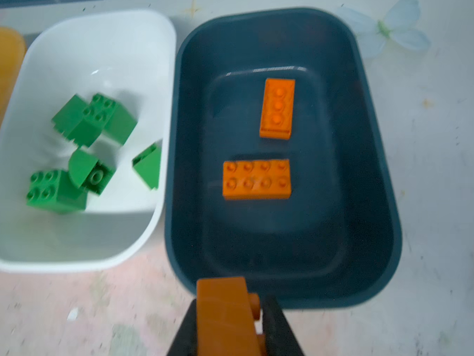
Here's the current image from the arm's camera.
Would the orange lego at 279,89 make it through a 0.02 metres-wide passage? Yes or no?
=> no
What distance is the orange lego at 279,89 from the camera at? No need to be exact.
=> around 26 centimetres
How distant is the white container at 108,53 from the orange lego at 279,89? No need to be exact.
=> around 21 centimetres
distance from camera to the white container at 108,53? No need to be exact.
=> around 29 centimetres
